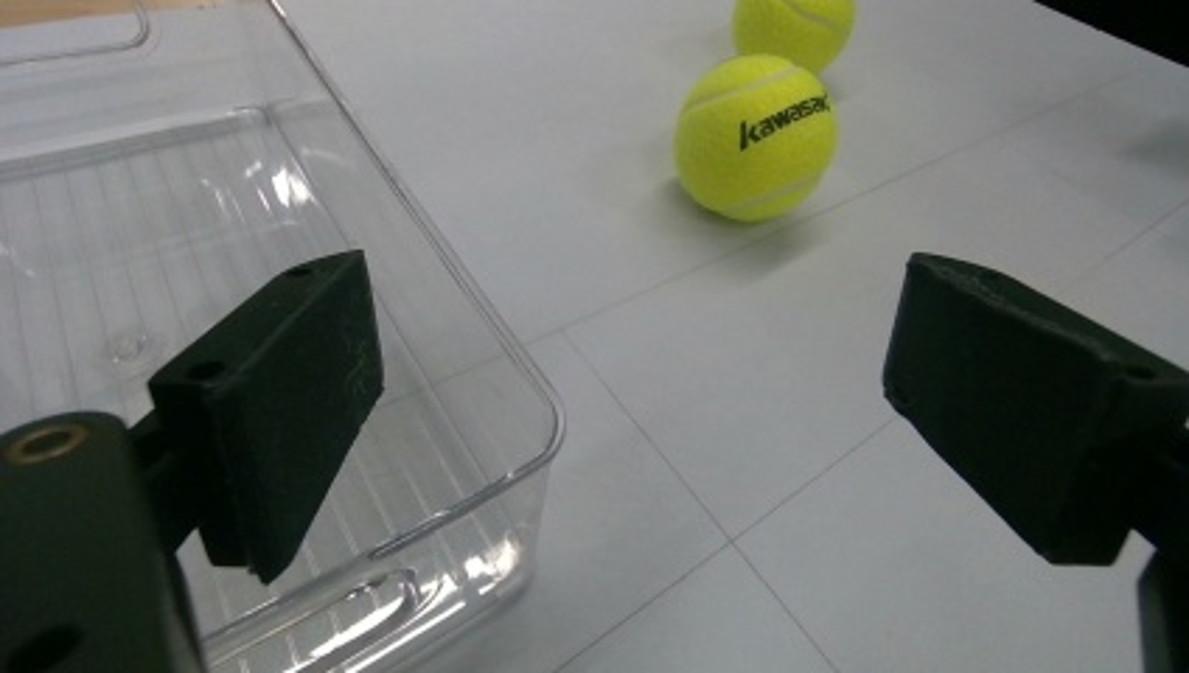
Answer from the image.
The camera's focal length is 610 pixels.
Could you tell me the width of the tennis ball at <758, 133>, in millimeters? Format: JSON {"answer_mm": 62}
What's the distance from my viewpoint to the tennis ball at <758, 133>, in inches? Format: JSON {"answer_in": 8.9}
